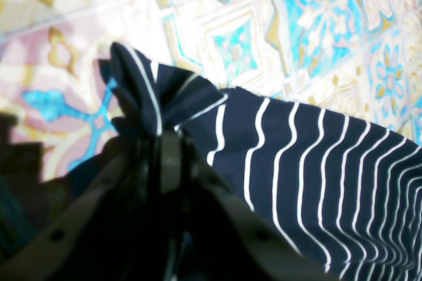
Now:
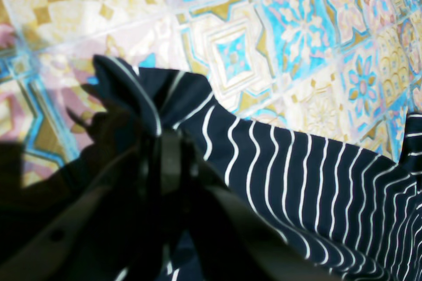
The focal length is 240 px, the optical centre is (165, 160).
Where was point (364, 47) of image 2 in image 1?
[391, 34]
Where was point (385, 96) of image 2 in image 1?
[411, 92]
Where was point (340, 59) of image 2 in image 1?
[367, 49]
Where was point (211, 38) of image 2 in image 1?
[206, 27]
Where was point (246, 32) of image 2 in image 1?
[253, 17]
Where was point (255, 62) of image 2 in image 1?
[264, 57]
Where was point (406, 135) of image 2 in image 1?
out of view
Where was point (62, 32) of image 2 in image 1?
out of view
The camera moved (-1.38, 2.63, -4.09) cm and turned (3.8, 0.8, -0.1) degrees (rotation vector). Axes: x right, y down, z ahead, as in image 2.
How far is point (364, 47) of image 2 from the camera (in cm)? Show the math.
In image 1: (391, 34)
Lens distortion: too large to triangulate
Depth by eye ≈ 30.5 cm
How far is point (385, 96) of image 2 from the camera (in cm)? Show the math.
In image 1: (411, 92)
Lens distortion: too large to triangulate
Depth by eye ≈ 33.2 cm
